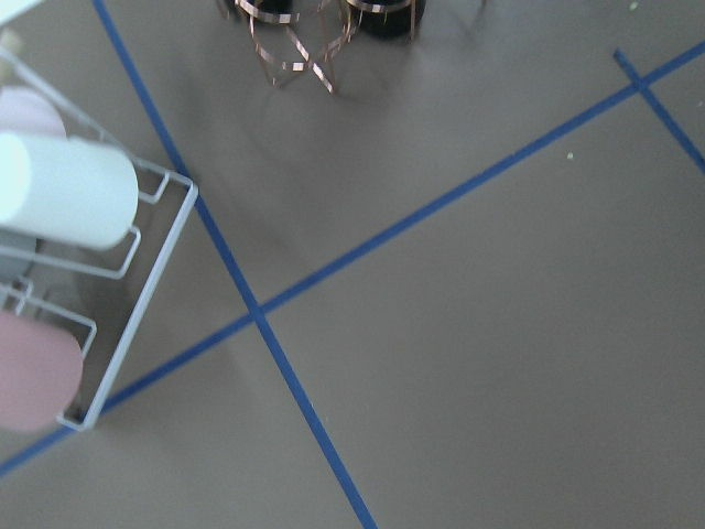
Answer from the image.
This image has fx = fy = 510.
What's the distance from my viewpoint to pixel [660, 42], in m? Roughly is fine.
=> 0.47
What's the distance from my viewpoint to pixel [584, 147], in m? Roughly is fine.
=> 0.46
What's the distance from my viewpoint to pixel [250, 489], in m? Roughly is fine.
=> 0.42
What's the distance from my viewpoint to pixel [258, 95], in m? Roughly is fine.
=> 0.49
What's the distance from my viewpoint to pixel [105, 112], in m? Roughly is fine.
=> 0.50
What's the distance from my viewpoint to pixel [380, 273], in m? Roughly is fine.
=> 0.45
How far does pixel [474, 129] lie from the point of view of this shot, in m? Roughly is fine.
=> 0.47
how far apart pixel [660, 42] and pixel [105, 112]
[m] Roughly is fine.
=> 0.53
